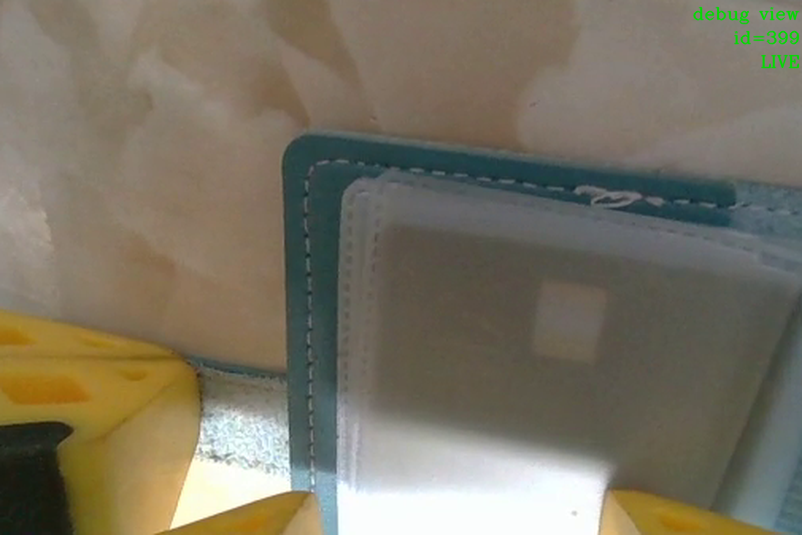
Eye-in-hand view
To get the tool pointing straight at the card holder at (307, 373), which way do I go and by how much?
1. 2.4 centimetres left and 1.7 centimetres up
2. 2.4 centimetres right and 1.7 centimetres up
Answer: 1
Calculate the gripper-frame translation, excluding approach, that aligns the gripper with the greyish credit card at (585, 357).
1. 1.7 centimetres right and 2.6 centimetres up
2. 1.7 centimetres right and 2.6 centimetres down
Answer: 1
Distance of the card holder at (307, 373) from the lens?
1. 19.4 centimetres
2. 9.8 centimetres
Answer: 2
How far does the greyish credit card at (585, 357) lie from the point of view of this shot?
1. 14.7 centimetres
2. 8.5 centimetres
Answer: 2
